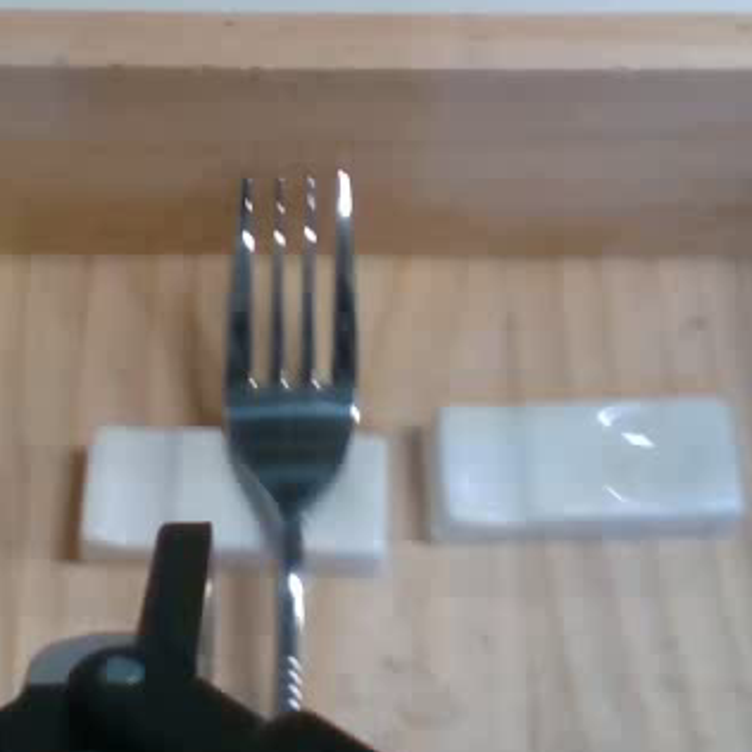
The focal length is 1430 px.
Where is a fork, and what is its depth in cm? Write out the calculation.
Pixel: (289, 427)
Opposite edges: (227, 442), (348, 442)
Span in pixels = 348 − 227 = 121 px
Actual span ≈ 3.0 cm
Distance from the camera = focal length × actual span / span in pixels = 1430 × 3.0 / 121 = 35.5 cm
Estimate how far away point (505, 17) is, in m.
0.326
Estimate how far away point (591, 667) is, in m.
0.353
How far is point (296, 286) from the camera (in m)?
0.371
